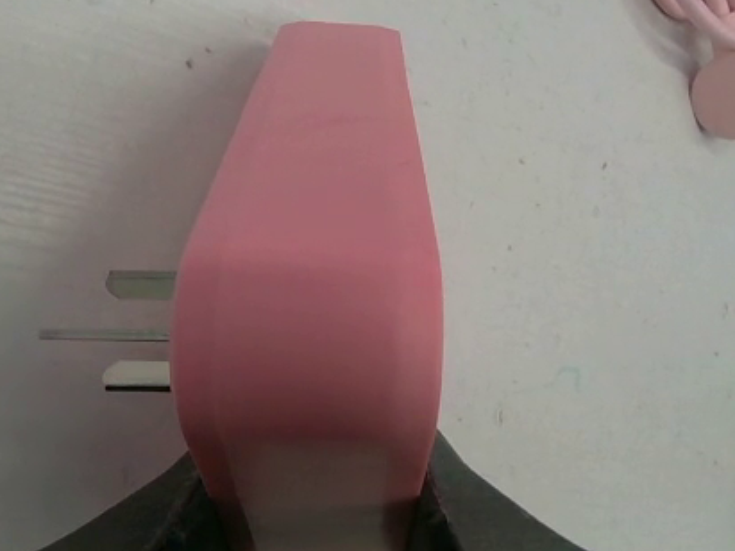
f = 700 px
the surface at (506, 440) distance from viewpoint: 23 cm
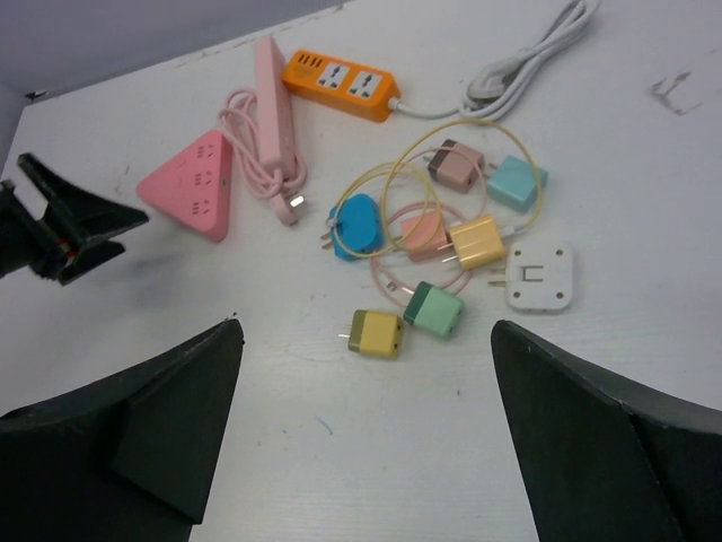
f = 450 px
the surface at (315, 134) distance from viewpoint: 56 cm
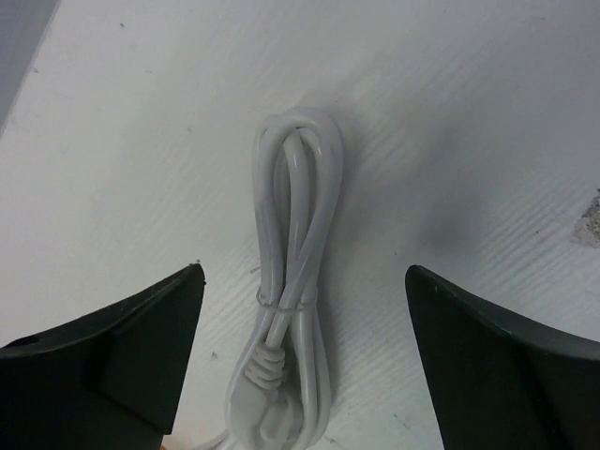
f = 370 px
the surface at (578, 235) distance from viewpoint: 14 cm
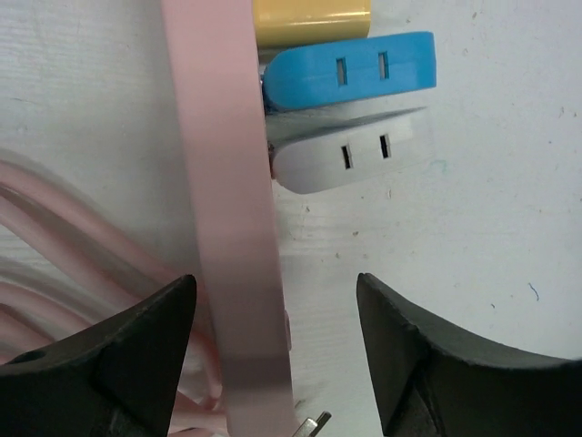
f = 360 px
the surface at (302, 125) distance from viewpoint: 17 cm
